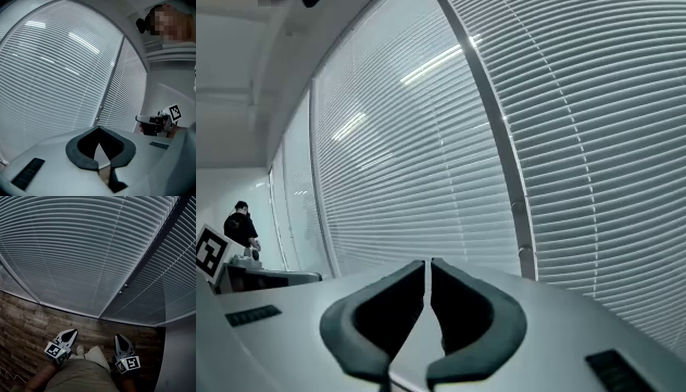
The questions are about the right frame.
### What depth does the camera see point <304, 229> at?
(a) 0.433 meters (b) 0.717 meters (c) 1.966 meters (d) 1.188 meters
d

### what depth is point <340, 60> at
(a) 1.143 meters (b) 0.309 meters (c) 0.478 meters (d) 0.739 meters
d

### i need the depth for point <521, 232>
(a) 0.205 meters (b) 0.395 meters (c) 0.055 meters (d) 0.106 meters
b

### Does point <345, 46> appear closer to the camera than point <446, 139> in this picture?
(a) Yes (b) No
b

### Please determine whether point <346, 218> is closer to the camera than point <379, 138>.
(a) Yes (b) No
b

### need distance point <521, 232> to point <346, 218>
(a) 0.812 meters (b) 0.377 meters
a

